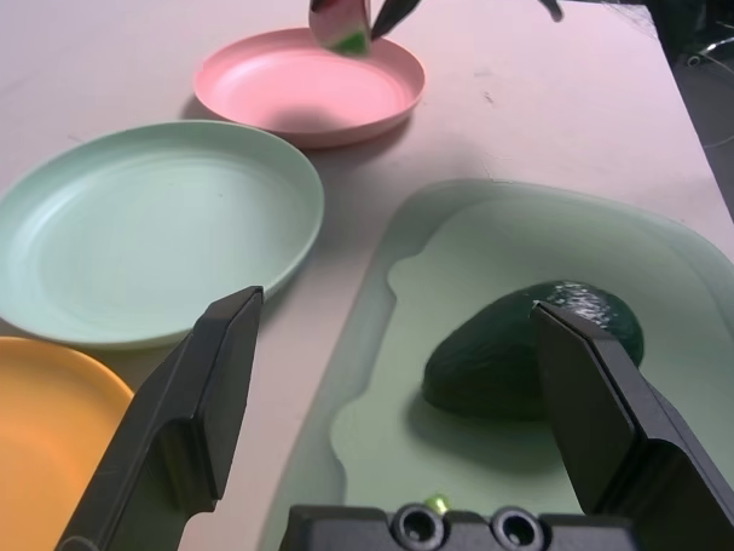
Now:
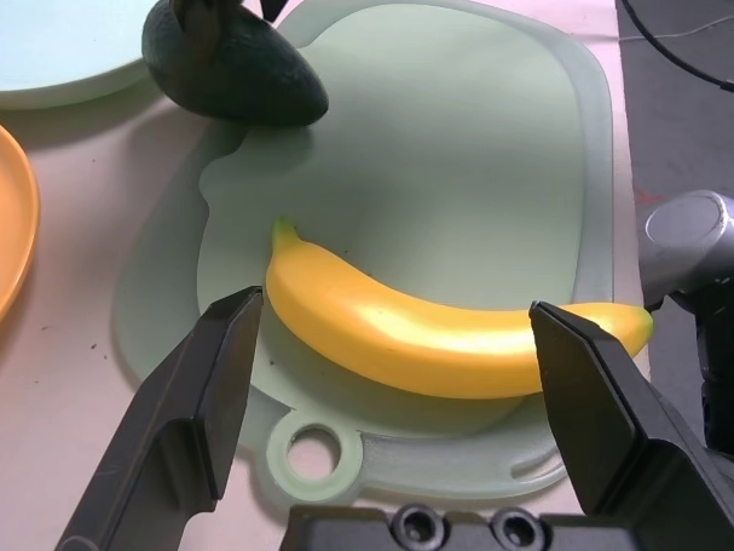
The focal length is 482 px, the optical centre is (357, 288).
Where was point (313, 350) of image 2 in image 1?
out of view
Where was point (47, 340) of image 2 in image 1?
out of view
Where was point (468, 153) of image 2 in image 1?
hidden
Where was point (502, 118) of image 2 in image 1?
hidden
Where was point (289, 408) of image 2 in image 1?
out of view
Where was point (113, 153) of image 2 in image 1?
hidden
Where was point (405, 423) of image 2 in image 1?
out of view
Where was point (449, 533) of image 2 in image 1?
on the gripper
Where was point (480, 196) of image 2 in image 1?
hidden
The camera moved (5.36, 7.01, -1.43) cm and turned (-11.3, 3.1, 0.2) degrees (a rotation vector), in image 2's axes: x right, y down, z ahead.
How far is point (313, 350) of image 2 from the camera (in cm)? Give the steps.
Same point in image 1: out of view, so can't triangulate
Depth ≈ 20.1 cm
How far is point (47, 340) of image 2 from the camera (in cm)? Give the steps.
Same point in image 1: out of view, so can't triangulate
Depth ≈ 20.0 cm
